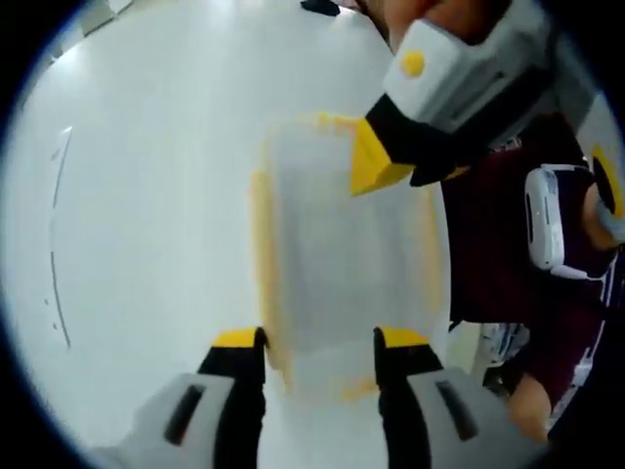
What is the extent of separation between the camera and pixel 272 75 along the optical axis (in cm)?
19.8

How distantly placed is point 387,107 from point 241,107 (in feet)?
0.606

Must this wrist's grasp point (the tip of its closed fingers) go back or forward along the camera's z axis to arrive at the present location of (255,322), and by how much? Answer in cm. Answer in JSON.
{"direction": "forward", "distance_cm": 4.6}

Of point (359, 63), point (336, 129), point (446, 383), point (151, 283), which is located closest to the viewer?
point (446, 383)

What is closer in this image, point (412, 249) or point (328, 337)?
point (328, 337)

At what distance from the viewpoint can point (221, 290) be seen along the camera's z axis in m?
0.163

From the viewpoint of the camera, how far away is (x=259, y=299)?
174 mm

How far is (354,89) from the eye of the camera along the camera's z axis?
0.786 ft

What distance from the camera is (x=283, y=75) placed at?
0.203 m

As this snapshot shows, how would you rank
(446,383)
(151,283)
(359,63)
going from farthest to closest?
(359,63) > (151,283) > (446,383)

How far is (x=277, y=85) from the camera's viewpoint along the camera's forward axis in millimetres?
199

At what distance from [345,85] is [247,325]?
31.9 centimetres

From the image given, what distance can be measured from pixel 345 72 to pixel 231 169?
0.752 ft

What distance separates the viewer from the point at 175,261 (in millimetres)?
150

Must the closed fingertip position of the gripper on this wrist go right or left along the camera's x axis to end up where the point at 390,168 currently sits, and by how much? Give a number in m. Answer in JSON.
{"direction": "right", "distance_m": 0.033}

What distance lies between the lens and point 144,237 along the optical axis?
0.458 ft

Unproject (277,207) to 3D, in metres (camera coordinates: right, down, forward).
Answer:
(-0.036, -0.024, 0.188)

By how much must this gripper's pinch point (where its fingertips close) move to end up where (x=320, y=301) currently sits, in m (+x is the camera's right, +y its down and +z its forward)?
(0.007, 0.016, 0.070)

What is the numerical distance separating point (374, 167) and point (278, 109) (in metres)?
0.172

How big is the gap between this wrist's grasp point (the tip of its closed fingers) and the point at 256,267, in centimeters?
7.6

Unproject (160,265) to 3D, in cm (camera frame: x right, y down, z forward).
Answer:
(-14.0, 2.8, 14.4)

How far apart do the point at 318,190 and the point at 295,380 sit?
7.95 inches

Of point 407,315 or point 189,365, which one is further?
point 407,315

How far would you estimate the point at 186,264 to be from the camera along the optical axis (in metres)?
0.154

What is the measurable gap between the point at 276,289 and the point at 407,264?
0.161 meters

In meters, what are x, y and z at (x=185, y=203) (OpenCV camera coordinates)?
(-0.119, -0.027, 0.157)

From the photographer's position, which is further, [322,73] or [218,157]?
[322,73]
